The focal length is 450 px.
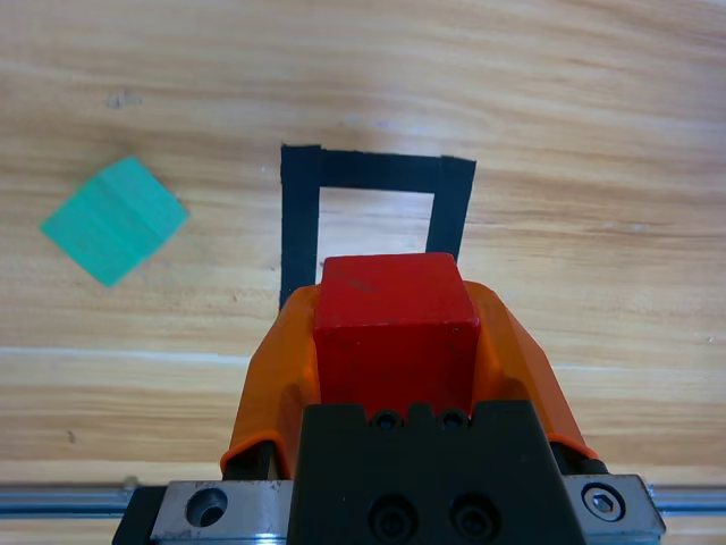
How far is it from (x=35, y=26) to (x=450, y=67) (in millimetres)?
191

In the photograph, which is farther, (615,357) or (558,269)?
(615,357)

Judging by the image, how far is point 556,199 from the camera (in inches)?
9.83

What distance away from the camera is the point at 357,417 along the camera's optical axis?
78 mm

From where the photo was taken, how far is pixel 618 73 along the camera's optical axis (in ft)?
0.733

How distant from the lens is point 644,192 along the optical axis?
0.251 meters

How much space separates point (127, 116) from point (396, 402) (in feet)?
0.635

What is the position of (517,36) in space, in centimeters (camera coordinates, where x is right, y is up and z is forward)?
(7.5, 11.5, 21.4)

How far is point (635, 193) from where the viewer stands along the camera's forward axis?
25.1 cm

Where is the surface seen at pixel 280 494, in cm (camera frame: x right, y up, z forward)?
(-1.4, -3.7, 7.5)

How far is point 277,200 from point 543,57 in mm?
152

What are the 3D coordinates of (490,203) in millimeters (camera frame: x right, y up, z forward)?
(72, 40, 248)

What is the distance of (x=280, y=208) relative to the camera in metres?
0.241

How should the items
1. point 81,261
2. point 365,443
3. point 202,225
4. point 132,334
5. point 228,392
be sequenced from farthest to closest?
point 228,392 → point 132,334 → point 202,225 → point 81,261 → point 365,443

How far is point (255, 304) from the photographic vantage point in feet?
0.865

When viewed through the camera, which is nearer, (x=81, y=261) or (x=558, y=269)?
(x=81, y=261)

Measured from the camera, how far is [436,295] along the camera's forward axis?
0.378 ft

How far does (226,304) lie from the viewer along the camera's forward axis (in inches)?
10.34

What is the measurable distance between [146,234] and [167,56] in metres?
0.085

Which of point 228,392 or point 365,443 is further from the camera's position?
point 228,392

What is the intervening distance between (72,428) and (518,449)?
1.044 feet

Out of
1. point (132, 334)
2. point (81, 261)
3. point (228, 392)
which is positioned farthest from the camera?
point (228, 392)

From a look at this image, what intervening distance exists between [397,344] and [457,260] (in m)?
0.162
